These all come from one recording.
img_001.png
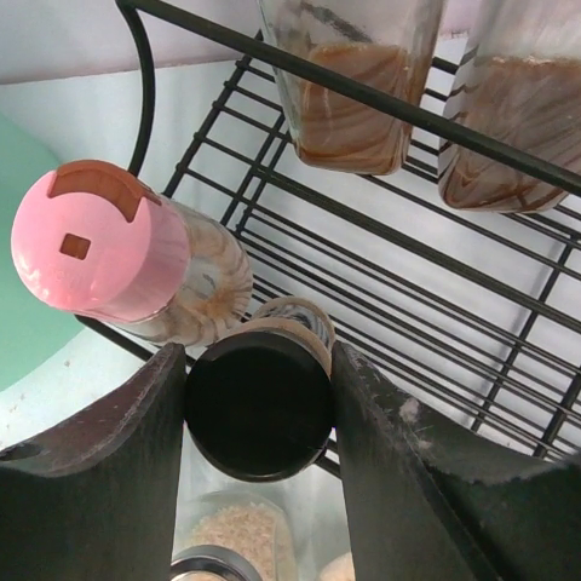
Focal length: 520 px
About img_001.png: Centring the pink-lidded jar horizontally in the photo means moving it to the right.
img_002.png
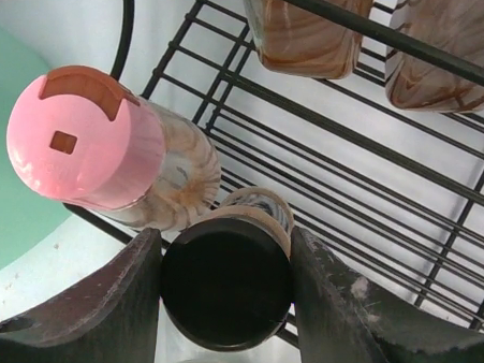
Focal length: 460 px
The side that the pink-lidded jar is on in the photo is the left.
